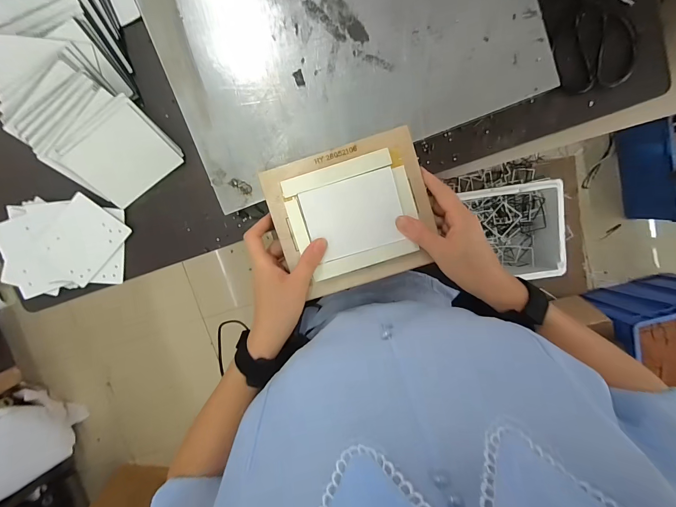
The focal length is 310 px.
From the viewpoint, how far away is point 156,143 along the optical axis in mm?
374

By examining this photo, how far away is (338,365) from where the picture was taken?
27.9 centimetres

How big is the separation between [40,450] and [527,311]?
1.942 metres

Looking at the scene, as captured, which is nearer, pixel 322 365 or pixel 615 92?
pixel 322 365

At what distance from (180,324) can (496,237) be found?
141.9 centimetres

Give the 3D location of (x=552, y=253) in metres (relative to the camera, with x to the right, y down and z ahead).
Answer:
(0.782, 0.000, 1.170)

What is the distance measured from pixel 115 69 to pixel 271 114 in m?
0.189

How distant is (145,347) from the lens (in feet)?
4.812

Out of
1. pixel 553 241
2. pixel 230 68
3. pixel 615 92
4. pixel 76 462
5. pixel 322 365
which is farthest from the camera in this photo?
pixel 76 462

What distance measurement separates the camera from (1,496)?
1.224 meters

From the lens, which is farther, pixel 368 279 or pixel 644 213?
pixel 644 213

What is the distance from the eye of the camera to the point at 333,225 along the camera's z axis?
0.361 meters

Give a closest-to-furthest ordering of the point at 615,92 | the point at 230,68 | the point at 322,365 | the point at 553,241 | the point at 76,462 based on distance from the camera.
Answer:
the point at 322,365 < the point at 230,68 < the point at 615,92 < the point at 553,241 < the point at 76,462

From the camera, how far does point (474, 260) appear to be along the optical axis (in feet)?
1.112

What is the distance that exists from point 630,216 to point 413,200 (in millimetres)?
1748

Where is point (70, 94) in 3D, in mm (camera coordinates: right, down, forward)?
(-297, -176, 339)

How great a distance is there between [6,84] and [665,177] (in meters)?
1.927

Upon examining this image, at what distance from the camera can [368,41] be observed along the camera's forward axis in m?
0.358

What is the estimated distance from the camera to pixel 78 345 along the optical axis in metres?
1.434

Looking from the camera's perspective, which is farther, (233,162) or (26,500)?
(26,500)

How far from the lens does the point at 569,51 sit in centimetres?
39.2

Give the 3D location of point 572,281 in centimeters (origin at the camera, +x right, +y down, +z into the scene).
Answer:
(101.6, 12.4, 139.7)

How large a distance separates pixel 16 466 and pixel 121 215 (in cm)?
162.8
